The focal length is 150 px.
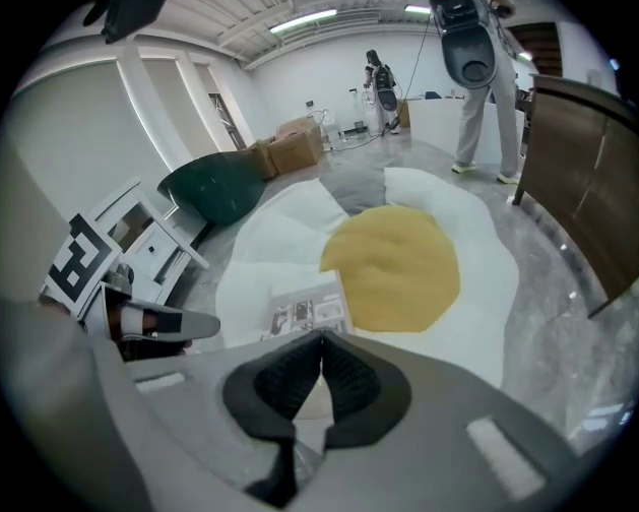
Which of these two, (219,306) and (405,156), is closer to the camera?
(219,306)

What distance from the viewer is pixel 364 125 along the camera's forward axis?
2.919 m

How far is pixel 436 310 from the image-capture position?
0.737 feet

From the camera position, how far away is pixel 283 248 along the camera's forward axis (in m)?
0.483

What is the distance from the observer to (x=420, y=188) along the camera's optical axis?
40.4 cm

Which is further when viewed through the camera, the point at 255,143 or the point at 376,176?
the point at 255,143

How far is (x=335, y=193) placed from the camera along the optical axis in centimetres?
57.1

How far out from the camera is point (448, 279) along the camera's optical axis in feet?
0.812

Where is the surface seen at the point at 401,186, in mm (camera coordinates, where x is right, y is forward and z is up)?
(276, 460, 236)

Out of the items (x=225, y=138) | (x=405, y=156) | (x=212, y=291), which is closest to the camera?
(x=212, y=291)

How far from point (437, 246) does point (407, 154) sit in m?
1.558

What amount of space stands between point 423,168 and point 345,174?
0.939 metres

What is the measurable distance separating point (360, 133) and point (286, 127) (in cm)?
188.1

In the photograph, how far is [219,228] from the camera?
1.427m

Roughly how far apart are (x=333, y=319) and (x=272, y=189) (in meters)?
1.737

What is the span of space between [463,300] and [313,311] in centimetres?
28.5

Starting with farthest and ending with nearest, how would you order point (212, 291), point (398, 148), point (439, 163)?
point (398, 148), point (439, 163), point (212, 291)

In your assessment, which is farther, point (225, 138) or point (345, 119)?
point (345, 119)

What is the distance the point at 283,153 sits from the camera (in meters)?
1.769

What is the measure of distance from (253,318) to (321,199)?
1.524ft

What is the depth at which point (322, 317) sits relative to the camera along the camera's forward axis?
0.827 feet

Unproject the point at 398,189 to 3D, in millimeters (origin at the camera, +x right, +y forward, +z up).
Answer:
(267, 466, 226)

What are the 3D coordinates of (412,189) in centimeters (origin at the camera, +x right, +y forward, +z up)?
(29.1, 41.9, 21.0)
